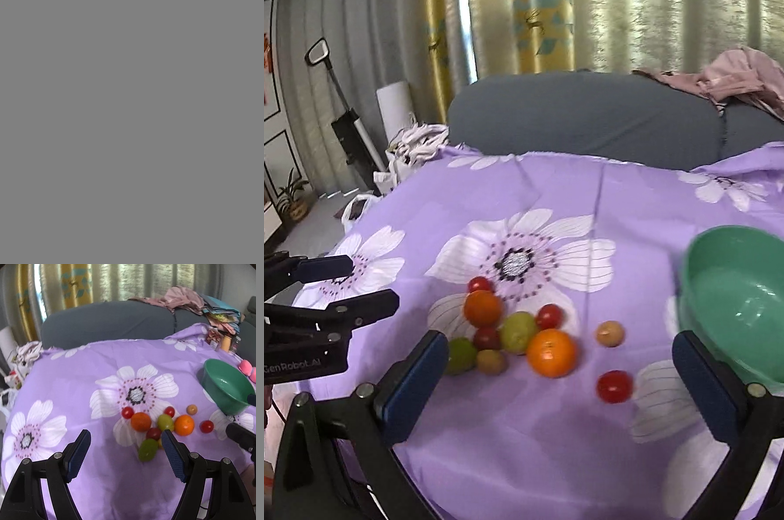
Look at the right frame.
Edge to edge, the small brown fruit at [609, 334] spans 3.0 cm.
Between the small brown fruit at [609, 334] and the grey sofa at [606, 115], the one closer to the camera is the small brown fruit.
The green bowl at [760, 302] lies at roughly 26.8 cm from the camera.
